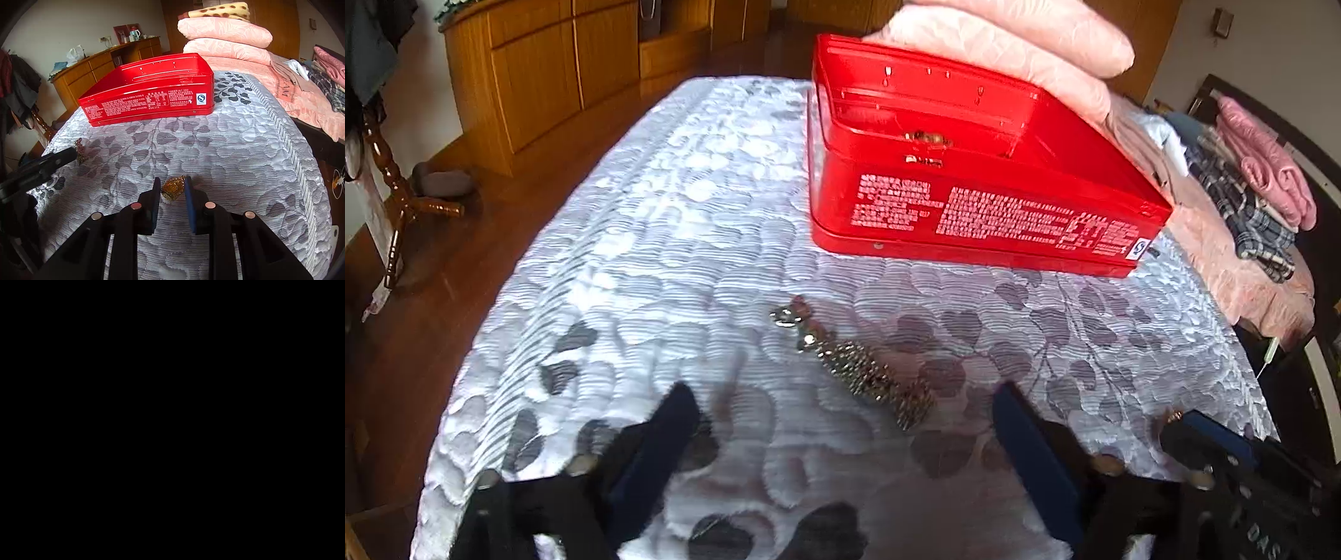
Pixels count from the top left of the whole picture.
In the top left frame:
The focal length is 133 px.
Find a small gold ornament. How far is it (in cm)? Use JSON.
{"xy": [171, 192], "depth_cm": 11.9}
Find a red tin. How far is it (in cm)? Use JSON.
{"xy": [151, 101], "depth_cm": 19.5}
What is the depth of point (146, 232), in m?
0.063
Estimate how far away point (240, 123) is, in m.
0.183
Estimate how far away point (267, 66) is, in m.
0.587
